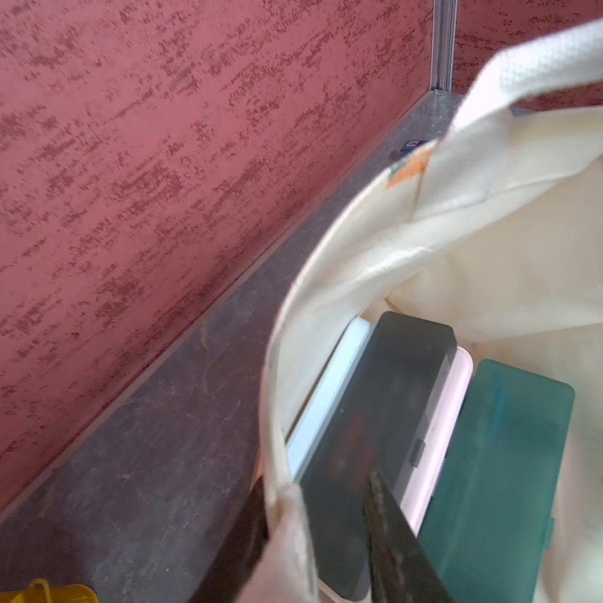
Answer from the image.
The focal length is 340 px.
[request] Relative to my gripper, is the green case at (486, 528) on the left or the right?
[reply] Right
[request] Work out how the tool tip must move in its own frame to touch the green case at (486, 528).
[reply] 11.6 centimeters to the right, 15.2 centimeters down, 8.1 centimeters forward
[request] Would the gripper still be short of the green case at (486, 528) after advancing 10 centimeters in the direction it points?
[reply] No
